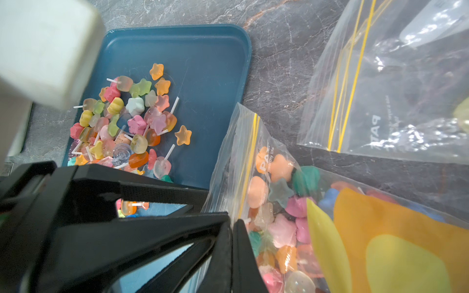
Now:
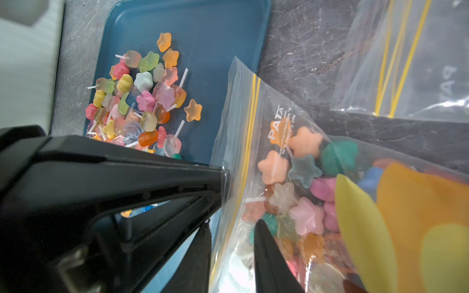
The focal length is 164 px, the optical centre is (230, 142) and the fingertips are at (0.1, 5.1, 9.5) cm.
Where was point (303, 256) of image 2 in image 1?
[280, 265]
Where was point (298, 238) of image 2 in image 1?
[276, 251]
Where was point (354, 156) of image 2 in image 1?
[317, 180]
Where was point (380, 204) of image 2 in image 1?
[336, 222]
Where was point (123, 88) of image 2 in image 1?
[113, 110]
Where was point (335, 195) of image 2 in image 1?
[303, 212]
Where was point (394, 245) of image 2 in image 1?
[347, 253]
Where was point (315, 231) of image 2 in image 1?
[289, 244]
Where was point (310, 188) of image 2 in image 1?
[285, 207]
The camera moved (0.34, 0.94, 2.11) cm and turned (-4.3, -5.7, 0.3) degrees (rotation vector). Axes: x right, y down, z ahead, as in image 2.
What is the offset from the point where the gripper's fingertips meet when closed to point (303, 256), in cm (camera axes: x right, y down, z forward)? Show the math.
In image 1: (280, 265)
Lens distortion: small
With the camera's turn undone = (280, 265) rotated by (4.3, 5.7, -0.3) degrees = (296, 250)
Shift in x = 296 - 303 = -7 px, too small to triangulate
Depth ≈ 11.0 cm
Right of the camera ≈ 4.9 cm
Down from the camera ≈ 7.1 cm
From the fingertips = (right, down, depth) - fingertips = (4.9, 7.1, 11.0) - (0.1, 5.1, 9.5) = (4.8, 2.0, 1.5) cm
Between the fingers? no
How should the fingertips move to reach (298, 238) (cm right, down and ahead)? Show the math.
In image 1: (276, 251)
Lens distortion: small
With the camera's turn undone = (276, 251) rotated by (4.3, 5.7, -0.3) degrees = (292, 237)
Shift in x = 292 - 298 = -6 px, too small to triangulate
Depth ≈ 11.2 cm
Right of the camera ≈ 4.7 cm
Down from the camera ≈ 6.2 cm
From the fingertips = (right, down, depth) - fingertips = (4.7, 6.2, 11.2) - (0.1, 5.1, 9.5) = (4.6, 1.1, 1.7) cm
Between the fingers? maybe
